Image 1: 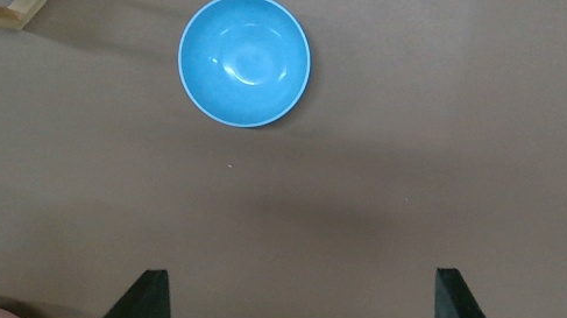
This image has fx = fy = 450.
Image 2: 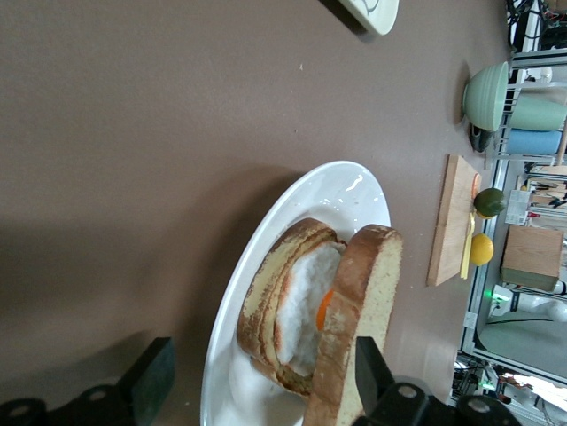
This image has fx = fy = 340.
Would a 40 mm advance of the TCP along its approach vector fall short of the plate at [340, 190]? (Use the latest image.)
yes

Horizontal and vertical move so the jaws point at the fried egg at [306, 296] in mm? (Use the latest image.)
The planar move that aligns the end effector with the fried egg at [306, 296] is 22 mm right and 13 mm up.

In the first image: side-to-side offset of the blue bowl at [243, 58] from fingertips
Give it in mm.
The TCP must translate sideways to align with the blue bowl at [243, 58], by 88 mm left.

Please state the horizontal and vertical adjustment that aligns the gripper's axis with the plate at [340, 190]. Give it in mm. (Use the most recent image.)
Centering the claw on the plate at [340, 190] means moving it 47 mm right and 73 mm up.

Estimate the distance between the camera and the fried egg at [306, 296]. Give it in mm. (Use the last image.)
The distance from the camera to the fried egg at [306, 296] is 198 mm.

